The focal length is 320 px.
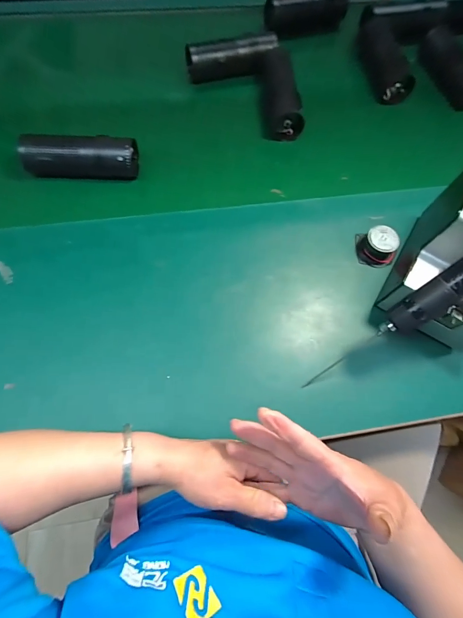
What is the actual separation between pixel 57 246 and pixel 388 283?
0.469 metres

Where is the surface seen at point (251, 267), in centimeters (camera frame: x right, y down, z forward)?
(2.9, -5.9, 46.1)

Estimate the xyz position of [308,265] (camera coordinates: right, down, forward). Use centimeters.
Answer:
(11.4, -6.5, 47.8)

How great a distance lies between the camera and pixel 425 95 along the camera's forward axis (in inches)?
25.39

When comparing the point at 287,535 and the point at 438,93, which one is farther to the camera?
the point at 438,93

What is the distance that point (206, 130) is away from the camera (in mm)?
570

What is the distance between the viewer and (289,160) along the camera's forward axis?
0.542 m

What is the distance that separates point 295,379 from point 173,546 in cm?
23.5

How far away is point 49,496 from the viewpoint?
25.2 cm

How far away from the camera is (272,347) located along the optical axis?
0.426 metres

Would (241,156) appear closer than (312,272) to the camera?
No

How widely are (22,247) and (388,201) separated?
0.542 meters

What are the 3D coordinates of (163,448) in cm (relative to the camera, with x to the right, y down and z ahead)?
(-5.9, 12.1, 28.1)

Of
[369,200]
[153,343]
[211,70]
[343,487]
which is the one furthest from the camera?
[211,70]

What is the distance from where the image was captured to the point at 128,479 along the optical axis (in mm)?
269

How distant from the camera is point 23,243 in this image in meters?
0.449

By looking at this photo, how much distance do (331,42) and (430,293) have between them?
26.19 inches

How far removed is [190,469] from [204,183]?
0.438 m

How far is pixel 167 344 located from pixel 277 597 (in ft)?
0.947

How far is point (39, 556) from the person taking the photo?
0.915 metres

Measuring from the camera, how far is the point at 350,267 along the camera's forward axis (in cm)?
47.4

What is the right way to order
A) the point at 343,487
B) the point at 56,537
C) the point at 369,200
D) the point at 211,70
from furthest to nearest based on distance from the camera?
the point at 56,537
the point at 211,70
the point at 369,200
the point at 343,487

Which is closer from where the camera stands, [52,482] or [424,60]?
[52,482]
